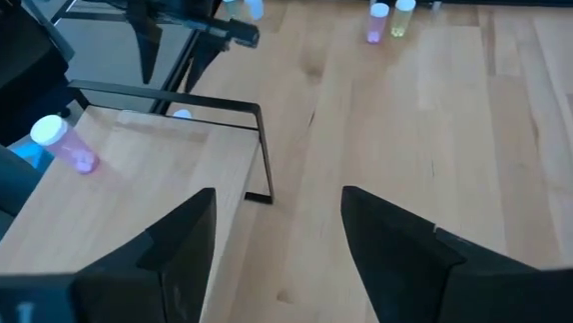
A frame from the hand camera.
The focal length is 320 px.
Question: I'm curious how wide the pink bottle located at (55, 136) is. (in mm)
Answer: about 28 mm

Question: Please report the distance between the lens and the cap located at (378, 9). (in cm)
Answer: about 49.9 cm

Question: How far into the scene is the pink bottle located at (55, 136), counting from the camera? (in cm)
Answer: about 25.7 cm

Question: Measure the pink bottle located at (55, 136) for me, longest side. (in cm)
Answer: about 6.5 cm

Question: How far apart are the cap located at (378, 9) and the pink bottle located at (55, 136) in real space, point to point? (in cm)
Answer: about 47.8 cm

